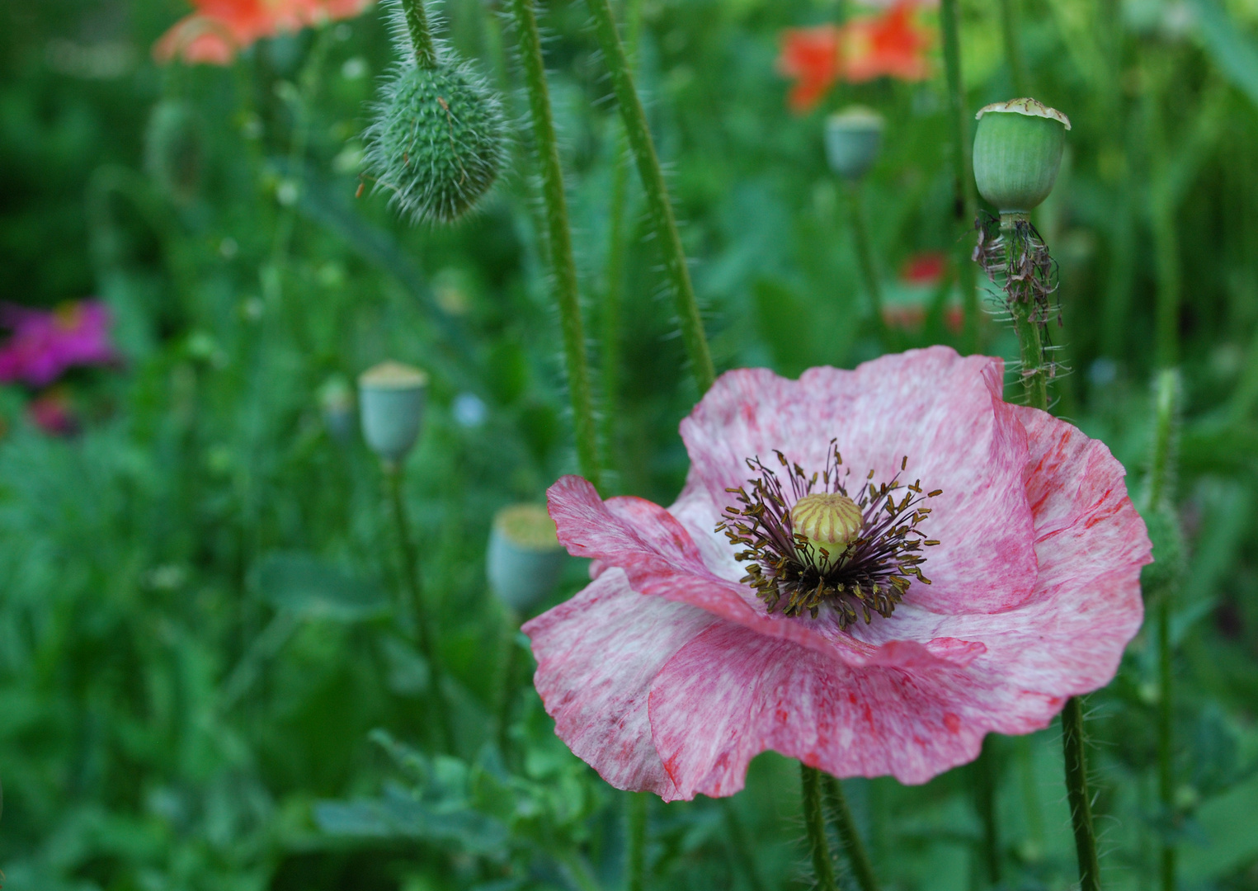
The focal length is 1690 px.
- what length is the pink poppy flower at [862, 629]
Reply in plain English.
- It's 7.4 cm long.
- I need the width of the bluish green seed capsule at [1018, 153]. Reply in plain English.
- roughly 1.0 cm
